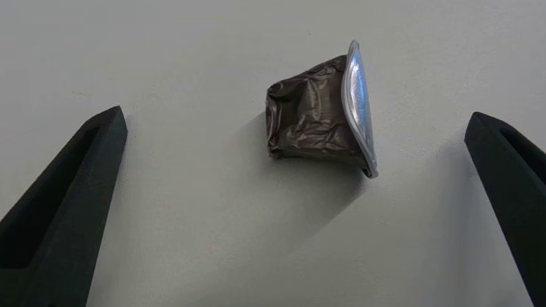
Q: Is distance camera to the coffee capsule at pixel column 321, row 113 smaller than 160 mm? (yes/no)
A: Yes
Q: Is distance camera to the surface at column 183, row 9 smaller than 310 mm? (yes/no)
A: Yes
Q: Is distance camera to the surface at column 104, row 165 smaller than 47 mm? (yes/no)
A: No
Q: Is distance camera to the surface at column 176, row 303 smaller than 50 mm? (yes/no)
A: No
Q: Is distance camera to the surface at column 453, row 129 smaller than 78 mm? (yes/no)
A: No
Q: Is distance camera to the surface at column 12, row 157 smaller than 61 mm? (yes/no)
A: No
